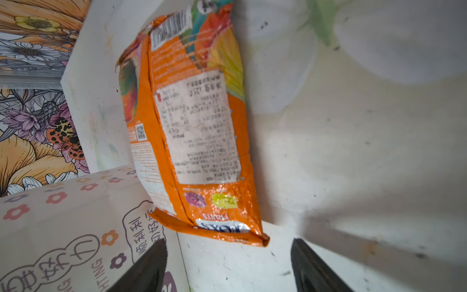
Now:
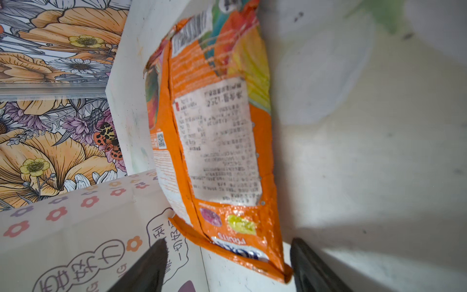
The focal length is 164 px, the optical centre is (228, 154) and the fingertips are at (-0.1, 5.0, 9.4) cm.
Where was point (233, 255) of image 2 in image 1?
[216, 233]
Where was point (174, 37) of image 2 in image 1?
[152, 32]
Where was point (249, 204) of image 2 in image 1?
[230, 180]
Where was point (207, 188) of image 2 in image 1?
[191, 172]
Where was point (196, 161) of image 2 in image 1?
[180, 148]
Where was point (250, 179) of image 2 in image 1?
[231, 158]
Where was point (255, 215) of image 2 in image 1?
[236, 190]
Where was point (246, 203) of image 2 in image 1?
[228, 180]
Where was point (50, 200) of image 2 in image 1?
[6, 199]
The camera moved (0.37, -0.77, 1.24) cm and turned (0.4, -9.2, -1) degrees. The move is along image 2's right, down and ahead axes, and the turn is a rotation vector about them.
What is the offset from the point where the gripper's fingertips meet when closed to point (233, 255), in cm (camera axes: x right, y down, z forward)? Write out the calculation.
In image 1: (216, 233)
Lens distortion: small
With the camera's turn undone = (216, 233) rotated by (-0.4, 9.2, 1) degrees = (241, 234)
Parallax in y = 234 - 255 = -21 px
Pixels from centre = 234 - 154 = 80 px
Depth = (focal length * move down - pixels from centre * move ahead) / parallax = (164 * (-0.77) - 80 * 1.24) / (-21) = (-126.28 - 99.2) / (-21) = -225.48 / (-21) = 10.7 cm
Right of the camera ≈ 0.3 cm
Down from the camera ≈ 6.1 cm
From the fingertips = (right, down, depth) - fingertips = (0.3, 6.1, 10.7) - (-0.1, 5.0, 9.4) = (0.4, 1.1, 1.3) cm
Between the fingers? maybe
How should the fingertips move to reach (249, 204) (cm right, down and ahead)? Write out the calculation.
In image 1: (230, 180)
Lens distortion: small
With the camera's turn undone = (230, 180) rotated by (-0.4, 9.2, 1) degrees = (256, 182)
Parallax in y = 182 - 204 = -22 px
Pixels from centre = 182 - 154 = 28 px
Depth = (focal length * move down - pixels from centre * move ahead) / parallax = (164 * (-0.77) - 28 * 1.24) / (-22) = (-126.28 - 34.72) / (-22) = -161 / (-22) = 7.3 cm
Right of the camera = (x - centre x) * depth / focal length = (249 - 228) * 7.3 / 164 = 0.9 cm
Down from the camera = (y - centre y) * depth / focal length = (204 - 154) * 7.3 / 164 = 2.2 cm
From the fingertips = (right, down, depth) - fingertips = (0.9, 2.2, 7.3) - (-0.1, 5.0, 9.4) = (1.0, -2.8, -2.1) cm
Between the fingers? no
